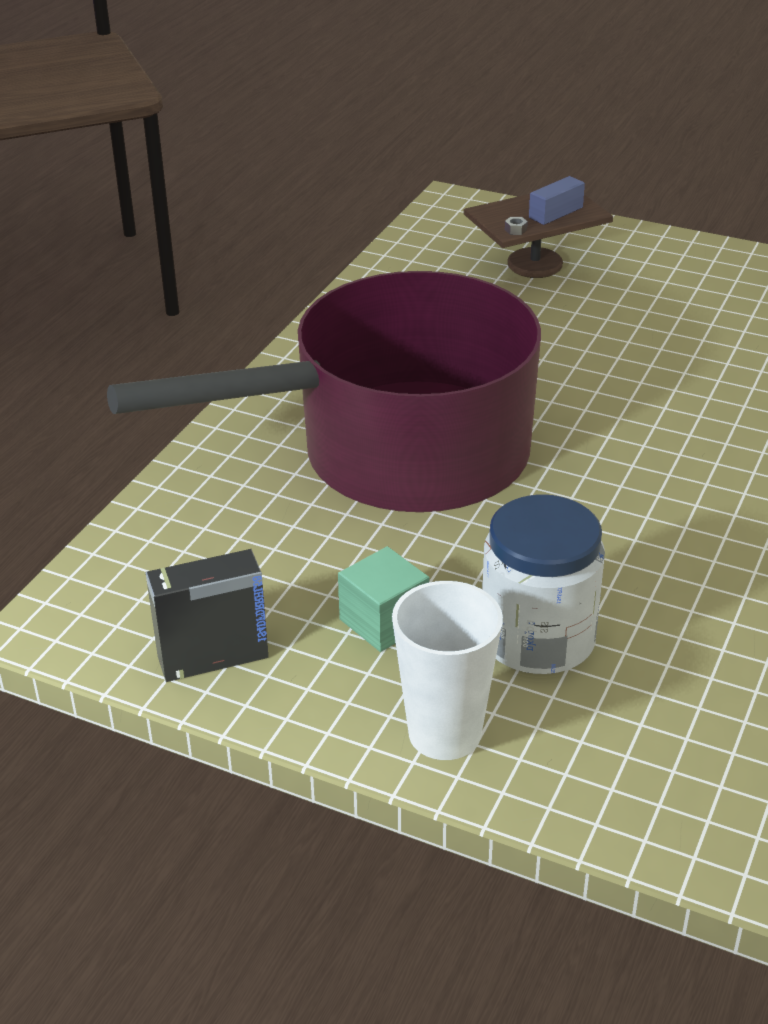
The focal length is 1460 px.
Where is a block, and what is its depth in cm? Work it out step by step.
Position in the image: (556, 200)
Edge pixels: (529, 212), (583, 188)
Size in the image = √((583 - 529)² + (212 - 188)²) = 59 px
Real size ≈ 6.2 cm
Depth = focal length × real size / size in the image = 1460 × 6.2 / 59 = 153.4 cm
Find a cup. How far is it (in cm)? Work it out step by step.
Position in the image: (444, 677)
Edge pixels: (442, 581), (466, 754)
Size in the image = √((466 - 442)² + (754 - 581)²) = 175 px
Real size ≈ 11.9 cm
Depth = focal length × real size / size in the image = 1460 × 11.9 / 175 = 99.3 cm
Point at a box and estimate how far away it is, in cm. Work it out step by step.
Position in the image: (208, 614)
Edge pixels: (153, 627), (263, 603)
Size in the image = √((263 - 153)² + (627 - 603)²) = 113 px
Real size ≈ 7.8 cm
Depth = focal length × real size / size in the image = 1460 × 7.8 / 113 = 100.8 cm
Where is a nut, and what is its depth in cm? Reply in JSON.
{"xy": [516, 225], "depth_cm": 143.7}
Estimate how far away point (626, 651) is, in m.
1.058
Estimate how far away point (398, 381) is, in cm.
133.8
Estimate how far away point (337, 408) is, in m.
1.156
